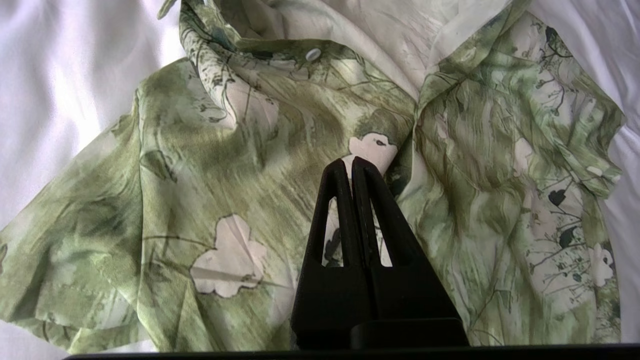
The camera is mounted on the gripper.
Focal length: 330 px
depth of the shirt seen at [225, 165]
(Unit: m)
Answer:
0.194 m.
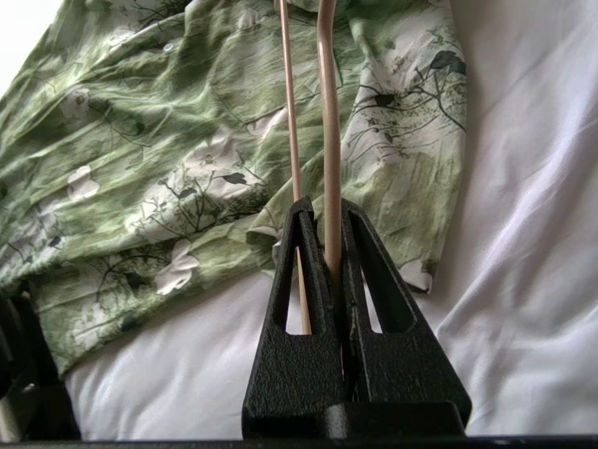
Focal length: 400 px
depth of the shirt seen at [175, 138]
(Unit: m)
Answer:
0.381 m.
